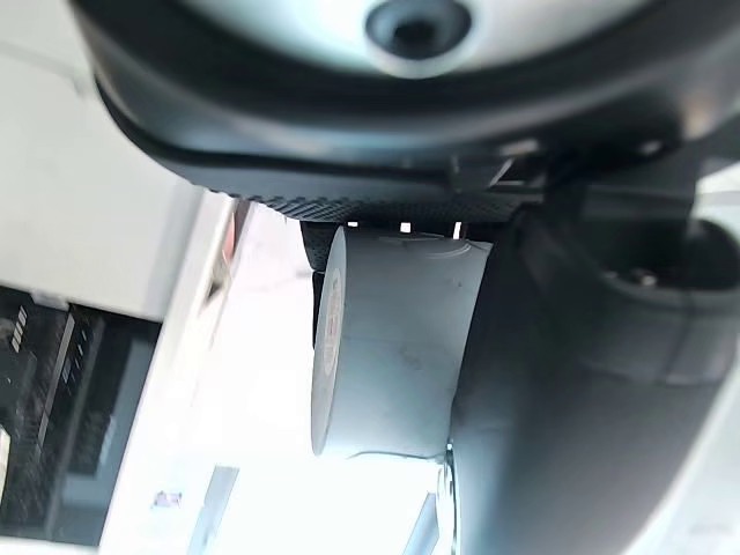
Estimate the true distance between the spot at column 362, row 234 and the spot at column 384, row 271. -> 0.6in
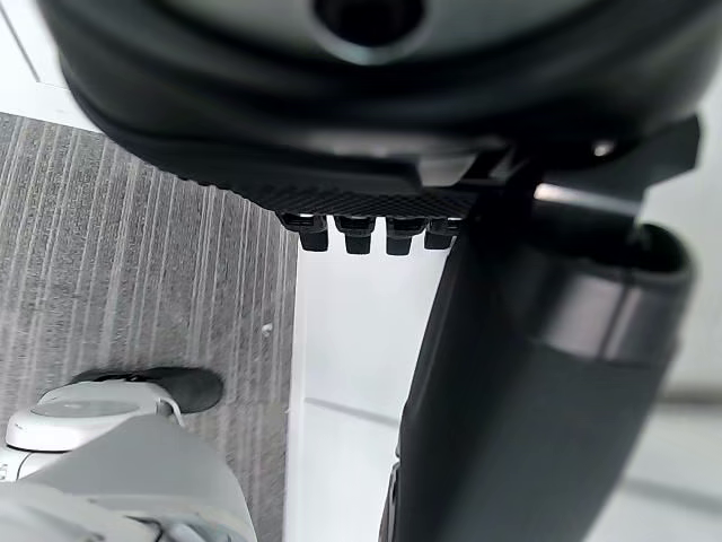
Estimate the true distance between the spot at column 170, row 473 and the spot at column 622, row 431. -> 6.4in
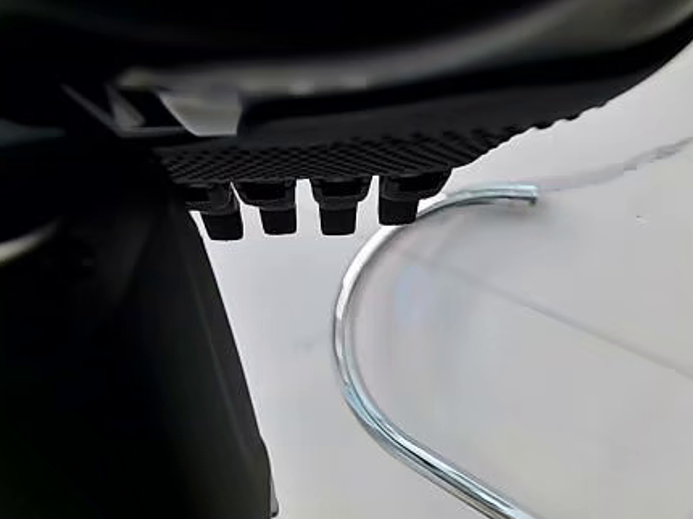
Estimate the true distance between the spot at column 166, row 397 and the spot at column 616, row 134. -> 14.7in
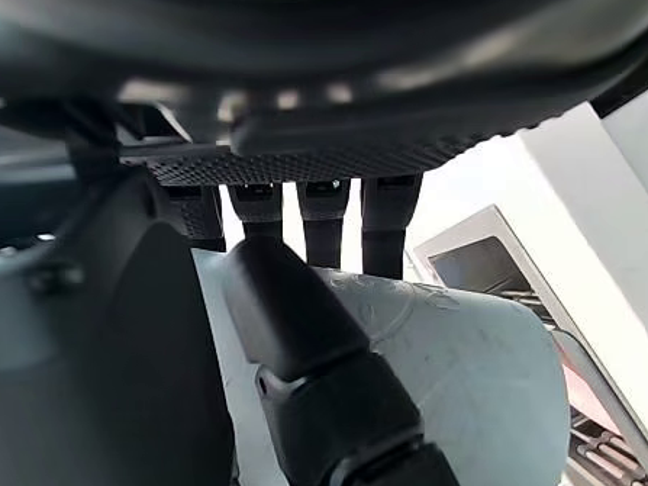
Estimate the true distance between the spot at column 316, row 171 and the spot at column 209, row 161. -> 0.7in
